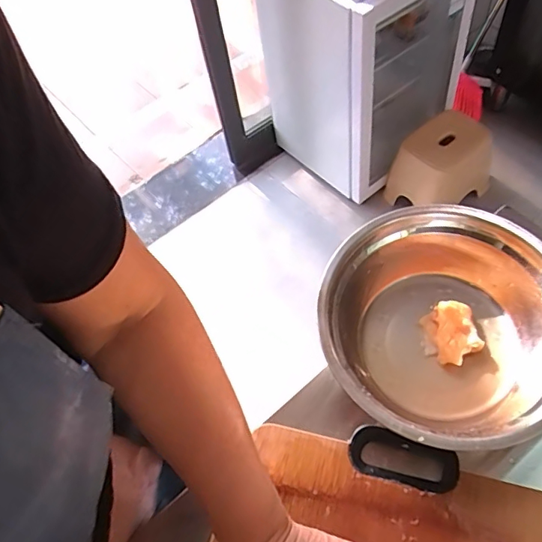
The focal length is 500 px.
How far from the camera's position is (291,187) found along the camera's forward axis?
57.09 inches

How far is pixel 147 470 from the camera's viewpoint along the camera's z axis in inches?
18.84

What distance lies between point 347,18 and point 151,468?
827mm

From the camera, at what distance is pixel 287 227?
4.767ft

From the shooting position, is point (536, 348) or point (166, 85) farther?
point (166, 85)

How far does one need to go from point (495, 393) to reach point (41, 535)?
0.396 meters

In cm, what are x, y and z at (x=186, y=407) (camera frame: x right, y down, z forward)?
(-6.0, 9.9, 36.6)

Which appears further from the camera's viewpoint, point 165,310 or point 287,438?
point 287,438

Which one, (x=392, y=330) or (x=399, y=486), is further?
(x=392, y=330)

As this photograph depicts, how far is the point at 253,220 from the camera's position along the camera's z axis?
1492 millimetres

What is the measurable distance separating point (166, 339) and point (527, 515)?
13.11 inches

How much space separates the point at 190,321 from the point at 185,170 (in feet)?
4.175

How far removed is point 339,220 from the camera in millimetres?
1386

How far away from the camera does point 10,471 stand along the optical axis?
0.675 ft

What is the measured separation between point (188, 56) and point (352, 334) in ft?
4.854

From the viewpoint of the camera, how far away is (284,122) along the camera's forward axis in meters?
1.395

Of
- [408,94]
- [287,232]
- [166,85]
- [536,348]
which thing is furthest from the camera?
[166,85]

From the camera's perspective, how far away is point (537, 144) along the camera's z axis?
130.4cm

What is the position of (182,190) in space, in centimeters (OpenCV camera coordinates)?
(-26.5, -24.5, 157.5)

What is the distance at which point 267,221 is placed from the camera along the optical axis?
4.837 ft

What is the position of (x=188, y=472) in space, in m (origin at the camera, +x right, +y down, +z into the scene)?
(-0.059, 0.147, 0.369)

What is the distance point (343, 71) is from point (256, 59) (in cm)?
63.2

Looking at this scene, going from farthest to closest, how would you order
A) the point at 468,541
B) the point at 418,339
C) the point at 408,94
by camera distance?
the point at 408,94 > the point at 418,339 > the point at 468,541
